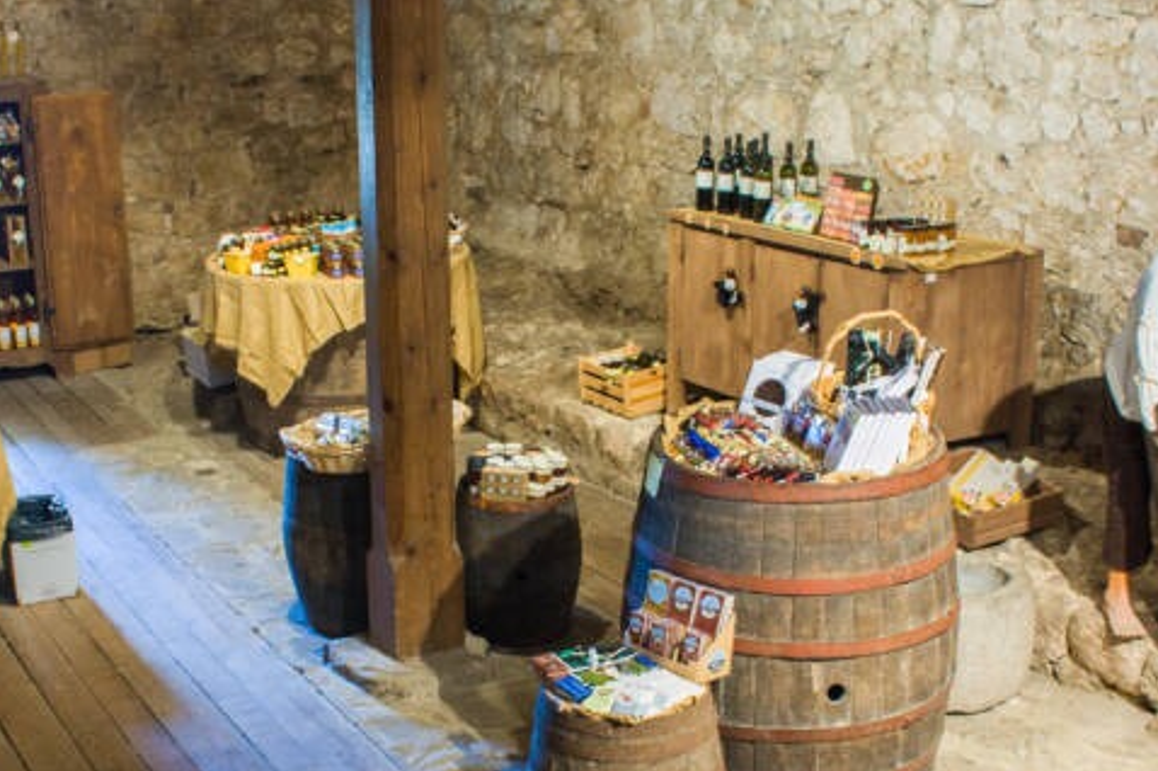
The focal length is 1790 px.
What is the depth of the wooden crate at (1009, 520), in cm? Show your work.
Edge pixels: (955, 532), (1064, 506)
True size ~ 38.6 cm
Apparent size = sqrt((1064 - 955)**2 + (532 - 506)**2) = 112 px
Depth = focal length * true size / apparent size = 1790 * 38.6 / 112 = 616.9 cm
